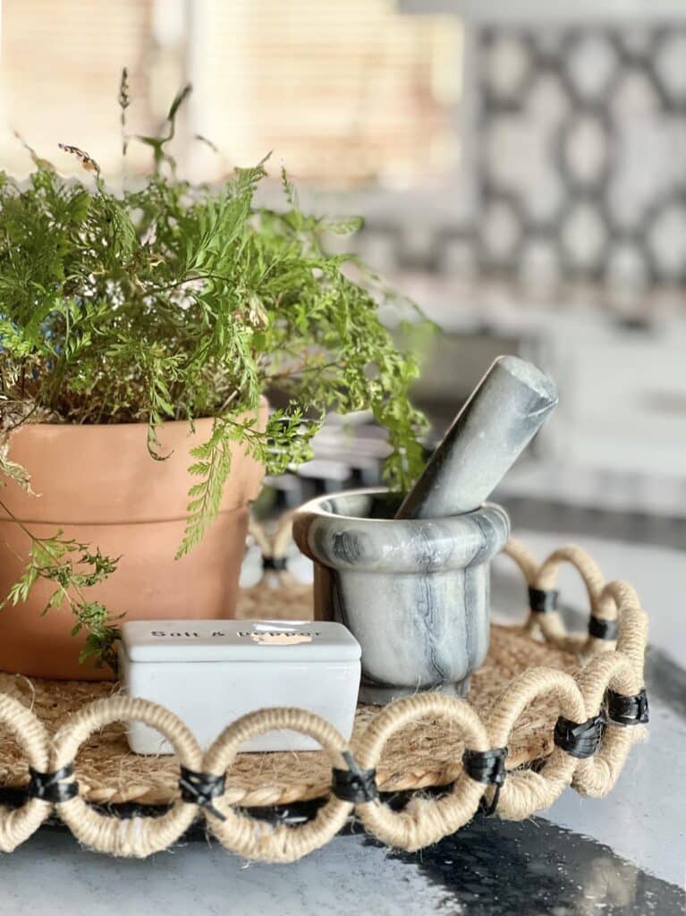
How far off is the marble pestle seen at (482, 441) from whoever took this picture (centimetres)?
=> Approximately 100.2 centimetres.
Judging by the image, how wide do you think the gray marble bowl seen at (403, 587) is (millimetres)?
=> Approximately 119 millimetres.
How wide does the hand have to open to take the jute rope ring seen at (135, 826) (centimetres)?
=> Approximately 7.2 centimetres.
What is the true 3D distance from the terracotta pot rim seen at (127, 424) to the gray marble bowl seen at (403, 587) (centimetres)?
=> Approximately 17.1 centimetres.
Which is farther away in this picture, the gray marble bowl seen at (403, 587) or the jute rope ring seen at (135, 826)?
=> The gray marble bowl.
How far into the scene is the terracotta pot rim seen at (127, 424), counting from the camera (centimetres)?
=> Approximately 98.8 centimetres.
